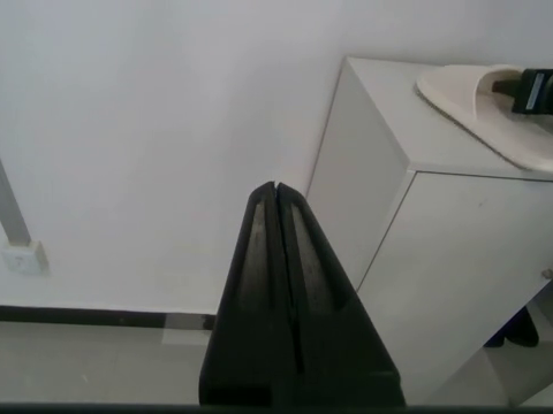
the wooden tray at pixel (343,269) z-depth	can't see any wooden tray
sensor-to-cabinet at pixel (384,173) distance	16.1 inches
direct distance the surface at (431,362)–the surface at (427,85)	18.0 inches
